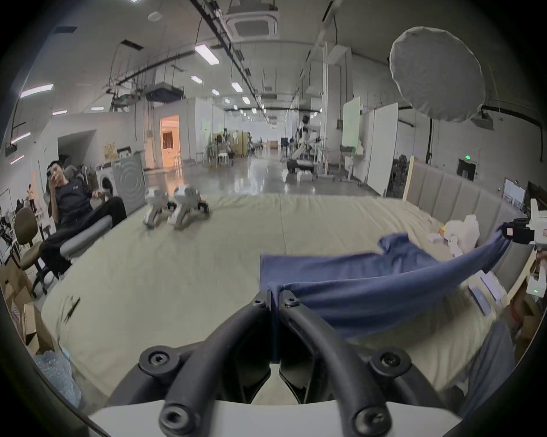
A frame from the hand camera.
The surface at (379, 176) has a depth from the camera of 269 centimeters.
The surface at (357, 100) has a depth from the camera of 286 centimeters.
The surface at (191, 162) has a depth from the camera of 609 centimeters.
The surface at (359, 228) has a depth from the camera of 68 centimeters.
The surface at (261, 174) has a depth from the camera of 420 centimeters.
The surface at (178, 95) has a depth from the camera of 476 centimeters.
